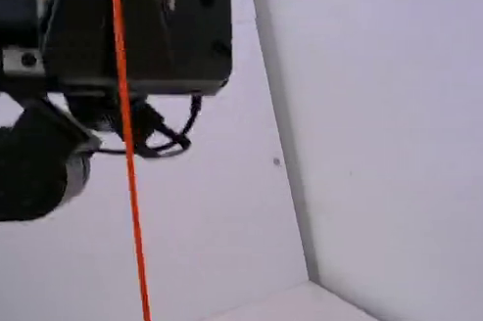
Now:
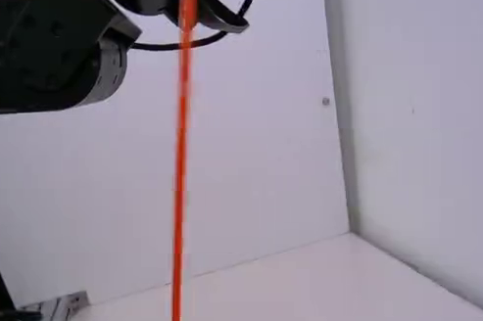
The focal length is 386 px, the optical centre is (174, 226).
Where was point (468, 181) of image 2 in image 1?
[404, 232]
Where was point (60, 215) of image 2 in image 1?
[27, 280]
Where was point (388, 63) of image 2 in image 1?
[326, 129]
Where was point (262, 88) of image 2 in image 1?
[217, 152]
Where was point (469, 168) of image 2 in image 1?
[403, 220]
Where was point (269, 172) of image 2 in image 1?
[230, 229]
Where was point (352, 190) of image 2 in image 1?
[308, 241]
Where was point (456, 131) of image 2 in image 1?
[388, 188]
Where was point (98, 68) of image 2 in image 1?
moved
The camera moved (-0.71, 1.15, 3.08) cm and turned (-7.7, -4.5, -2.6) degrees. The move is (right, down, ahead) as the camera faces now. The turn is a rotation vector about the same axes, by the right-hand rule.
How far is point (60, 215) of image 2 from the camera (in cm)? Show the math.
Same point in image 1: (27, 280)
Lens distortion: small
With the camera's turn undone = (27, 280) rotated by (7.7, 4.5, 2.6) degrees = (61, 221)
Parallax in y = 221 − 215 = 6 px, too small to triangulate
Depth ≈ 79.2 cm
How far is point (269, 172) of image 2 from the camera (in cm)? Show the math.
Same point in image 1: (230, 229)
Lens distortion: small
With the camera's turn undone = (230, 229) rotated by (7.7, 4.5, 2.6) degrees = (263, 180)
Parallax in y = 180 − 172 = 8 px, too small to triangulate
Depth ≈ 81.9 cm
